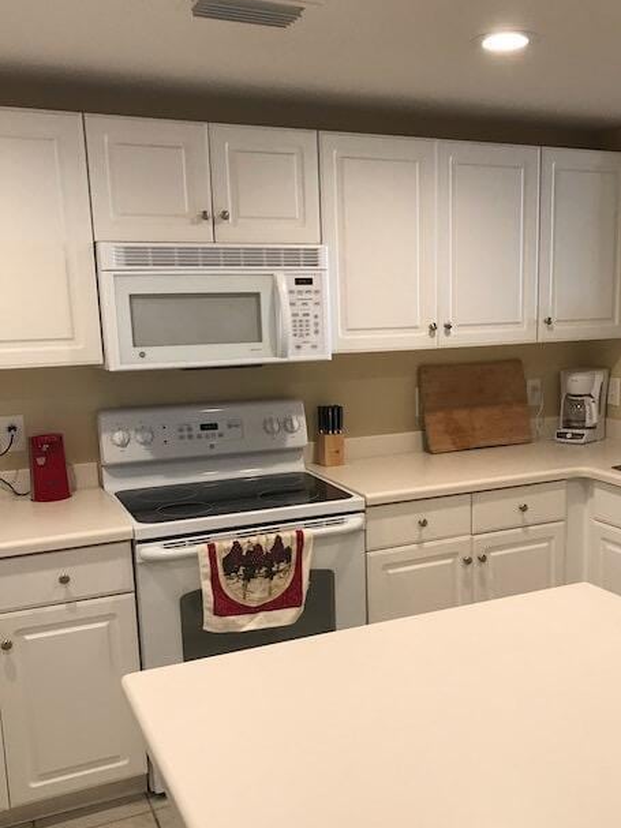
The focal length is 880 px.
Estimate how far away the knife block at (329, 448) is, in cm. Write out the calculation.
Edge pixels: (329, 433), (329, 467)
Physical size ≈ 13.0 cm
Size in pixels = 467 − 433 = 34 px
Distance = focal length × physical size ÷ size in pixels = 880 × 13.0 ÷ 34 = 336.5 cm
